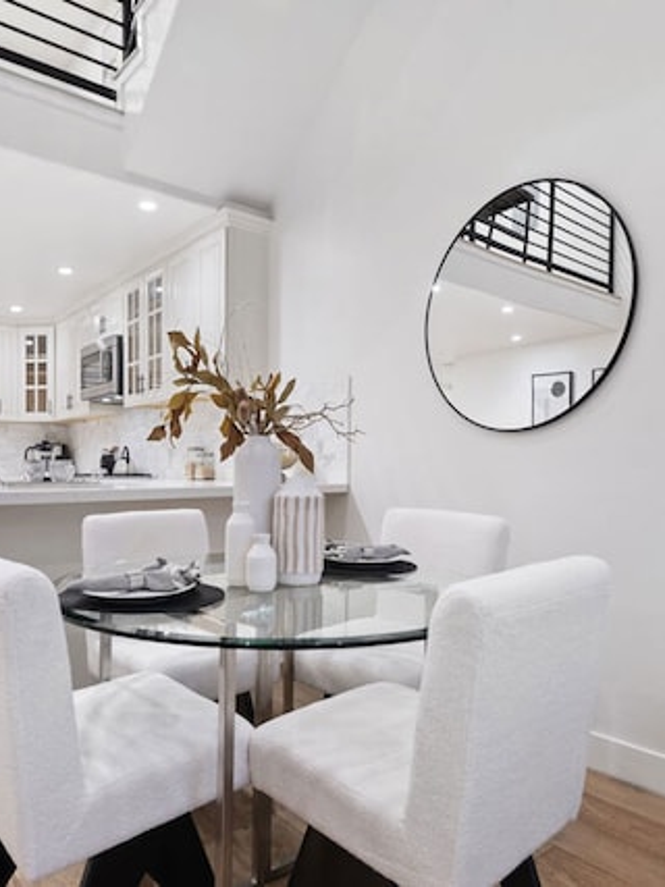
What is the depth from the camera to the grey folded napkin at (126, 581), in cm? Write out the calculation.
Edges: (70, 583), (197, 583)
Actual span across the line of sight ≈ 28.2 cm
Span in pixels = 197 - 70 = 127 px
Focal length ≈ 630 px
Depth = focal length * actual span / span in pixels = 630 * 28.2 / 127 = 139.9 cm
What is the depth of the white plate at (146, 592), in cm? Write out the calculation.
Edges: (82, 594), (194, 588)
Actual span across the line of sight ≈ 23.2 cm
Span in pixels = sqrt((194 - 82)^2 + (594 - 588)^2) = 112 px
Depth = focal length * actual span / span in pixels = 630 * 23.2 / 112 = 130.5 cm
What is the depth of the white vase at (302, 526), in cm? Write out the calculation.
Edges: (299, 465), (298, 586)
Actual span across the line of sight ≈ 29.7 cm
Span in pixels = sqrt((299 - 298)^2 + (586 - 465)^2) = 121 px
Depth = focal length * actual span / span in pixels = 630 * 29.7 / 121 = 154.6 cm
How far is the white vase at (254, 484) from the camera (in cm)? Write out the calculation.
Edges: (257, 435), (256, 533)
Actual span across the line of sight ≈ 25.0 cm
Span in pixels = sqrt((257 - 256)^2 + (533 - 435)^2) = 98 px
Depth = focal length * actual span / span in pixels = 630 * 25.0 / 98 = 160.7 cm
